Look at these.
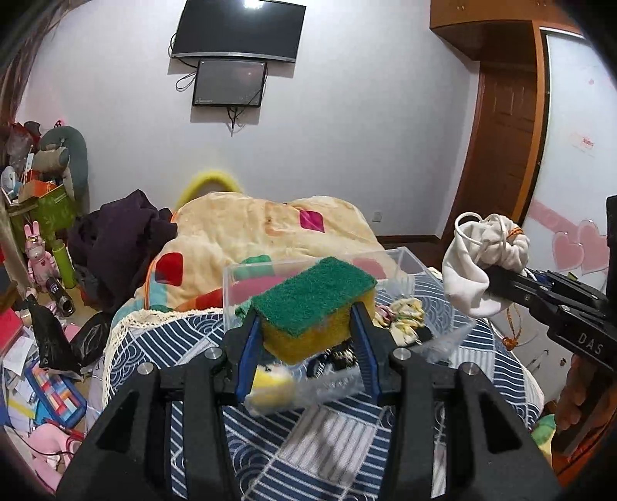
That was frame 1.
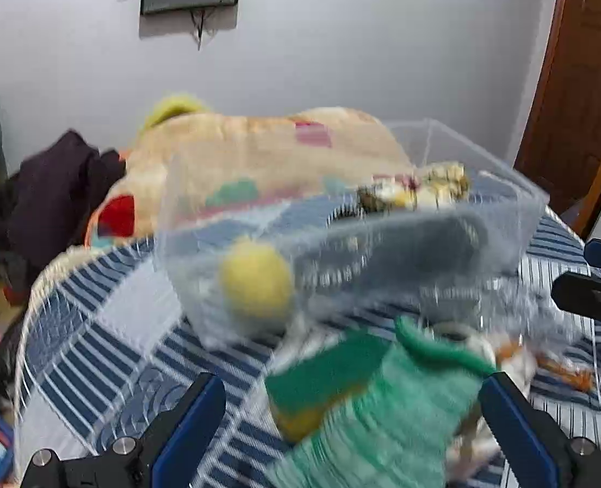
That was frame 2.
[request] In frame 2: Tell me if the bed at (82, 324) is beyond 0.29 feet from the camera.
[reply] Yes.
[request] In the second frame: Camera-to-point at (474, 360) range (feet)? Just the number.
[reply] 0.3
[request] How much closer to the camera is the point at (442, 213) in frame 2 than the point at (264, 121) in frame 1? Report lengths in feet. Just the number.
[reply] 3.6
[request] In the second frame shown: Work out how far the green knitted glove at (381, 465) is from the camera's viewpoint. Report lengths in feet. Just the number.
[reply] 0.3
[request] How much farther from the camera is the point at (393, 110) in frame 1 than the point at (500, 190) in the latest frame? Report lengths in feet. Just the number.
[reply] 4.0
